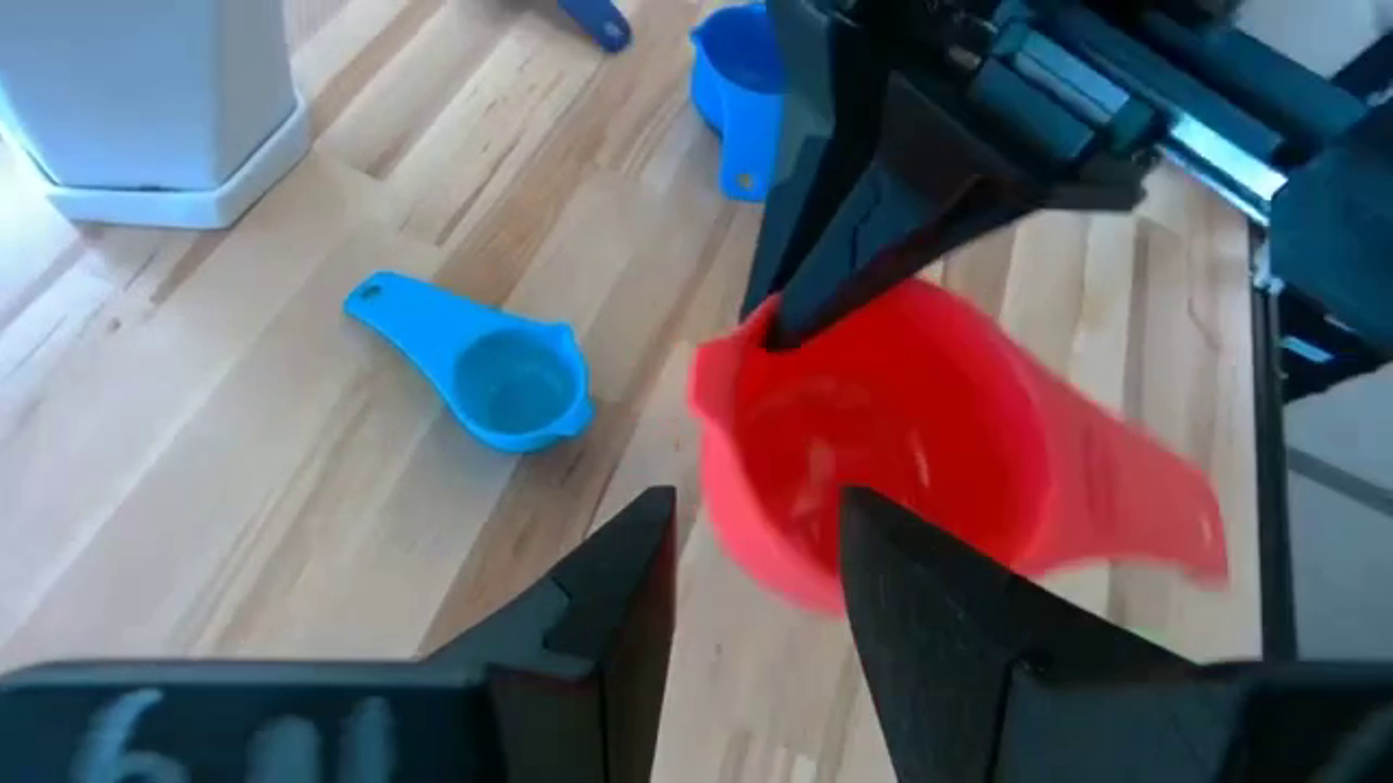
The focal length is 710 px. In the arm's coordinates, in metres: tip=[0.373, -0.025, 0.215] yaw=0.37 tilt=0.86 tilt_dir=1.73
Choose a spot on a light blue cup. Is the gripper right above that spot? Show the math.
Light blue cup: pixel (497, 377)
Spot straight below the gripper: (605, 681)
Gap right in the image ≈ -0.062 m
Gap up in the image ≈ 0.132 m
Image right, in the arm's axes = (cos(yaw), sin(yaw)) = (cos(0.37), sin(0.37)) = (0.932, 0.362)
Image up, in the arm's axes = (-sin(yaw), cos(yaw)) = (-0.362, 0.932)
Move = gap right × image right + gap up × image up = -0.062 × (0.932, 0.362) + 0.132 × (-0.362, 0.932) = (-0.106, 0.101) m
Goal = tip + move = (0.373, -0.025) + (-0.106, 0.101) = (0.267, 0.076) m
Length of the move = √((-0.106)² + 0.101²) = 0.146 m
Lined up (within 0.02 m)? 0.146 ≥ 0.02, so no
